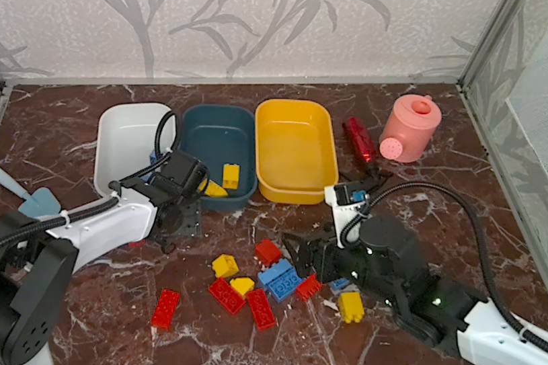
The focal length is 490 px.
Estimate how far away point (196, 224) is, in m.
0.852
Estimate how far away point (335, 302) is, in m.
0.881
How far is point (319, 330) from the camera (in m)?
0.852
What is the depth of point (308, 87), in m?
1.225
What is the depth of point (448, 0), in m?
1.107
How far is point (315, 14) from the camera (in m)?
1.136
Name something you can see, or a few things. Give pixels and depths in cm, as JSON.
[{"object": "yellow lego brick", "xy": [351, 304], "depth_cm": 84.5}, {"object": "long red lego brick", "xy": [167, 307], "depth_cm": 86.1}, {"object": "red lego brick", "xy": [231, 299], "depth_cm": 87.2}, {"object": "pink toy watering can", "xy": [413, 119], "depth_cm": 100.5}, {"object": "red lego brick upright", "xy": [262, 314], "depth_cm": 85.2}, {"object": "yellow plastic bin", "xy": [296, 149], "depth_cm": 108.7}]
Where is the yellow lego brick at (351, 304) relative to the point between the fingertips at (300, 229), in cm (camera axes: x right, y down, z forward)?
9.2, 13.5, 3.1
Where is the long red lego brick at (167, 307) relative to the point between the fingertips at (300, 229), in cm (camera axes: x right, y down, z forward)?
-22.3, 14.6, 4.7
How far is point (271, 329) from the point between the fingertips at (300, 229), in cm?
18.7
